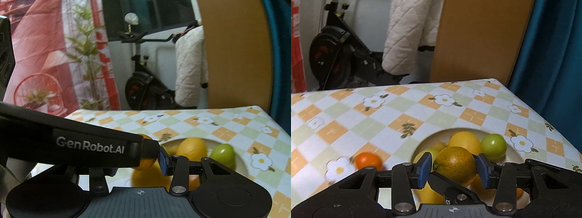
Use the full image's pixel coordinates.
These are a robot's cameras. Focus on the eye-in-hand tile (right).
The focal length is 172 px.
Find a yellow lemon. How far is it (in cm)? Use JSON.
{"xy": [464, 141], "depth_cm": 25.0}
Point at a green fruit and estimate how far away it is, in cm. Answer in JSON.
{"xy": [493, 146], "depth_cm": 27.3}
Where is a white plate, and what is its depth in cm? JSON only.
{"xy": [514, 156], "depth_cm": 29.0}
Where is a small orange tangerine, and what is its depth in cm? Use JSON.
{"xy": [369, 162], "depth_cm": 21.6}
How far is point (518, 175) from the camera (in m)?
0.10
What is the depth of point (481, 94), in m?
0.50
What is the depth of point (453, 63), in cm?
63.3
